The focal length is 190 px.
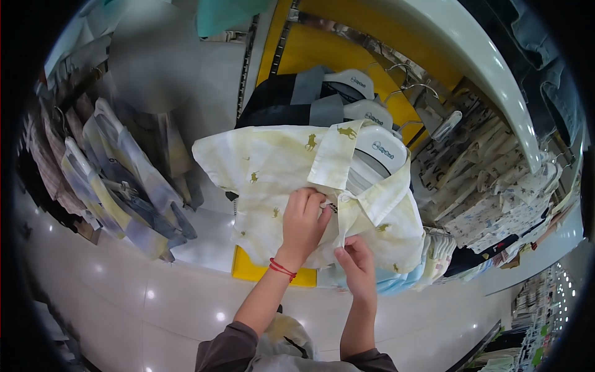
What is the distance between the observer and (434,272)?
2.253 feet

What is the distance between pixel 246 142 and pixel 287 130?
0.191 feet

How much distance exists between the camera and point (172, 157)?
1.362 feet

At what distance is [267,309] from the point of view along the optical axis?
0.293 m

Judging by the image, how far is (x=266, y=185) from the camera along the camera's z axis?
314 mm

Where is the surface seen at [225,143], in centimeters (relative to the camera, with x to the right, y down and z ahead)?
(-11.2, -7.3, 24.9)

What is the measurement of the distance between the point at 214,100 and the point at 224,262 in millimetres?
840

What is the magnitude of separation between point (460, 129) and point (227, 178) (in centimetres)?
62.4

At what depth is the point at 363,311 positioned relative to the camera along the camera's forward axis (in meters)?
0.269

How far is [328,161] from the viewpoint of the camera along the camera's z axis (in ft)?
0.795

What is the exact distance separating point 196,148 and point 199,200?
1.943ft

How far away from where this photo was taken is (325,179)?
0.252m

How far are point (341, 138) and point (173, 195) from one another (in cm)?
42.1

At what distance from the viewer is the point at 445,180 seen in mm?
476

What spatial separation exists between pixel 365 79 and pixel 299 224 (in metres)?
0.307

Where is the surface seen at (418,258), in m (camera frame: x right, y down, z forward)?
(0.224, 0.124, 0.310)

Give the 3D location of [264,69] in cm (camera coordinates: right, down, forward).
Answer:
(-10.2, -31.9, 40.3)

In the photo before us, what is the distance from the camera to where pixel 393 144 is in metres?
0.212
